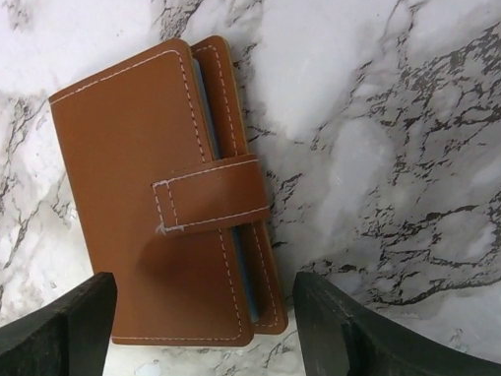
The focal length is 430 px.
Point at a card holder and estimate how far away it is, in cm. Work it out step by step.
Position in the image: (171, 201)
Edge pixels: (133, 57), (210, 345)
Span in pixels = √((210 − 133)² + (345 − 57)²) = 298 px
Actual span ≈ 10.4 cm
Distance from the camera = focal length × actual span / span in pixels = 430 × 10.4 / 298 = 15.0 cm
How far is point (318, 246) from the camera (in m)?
0.15
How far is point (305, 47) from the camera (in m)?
0.14
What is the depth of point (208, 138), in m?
0.14
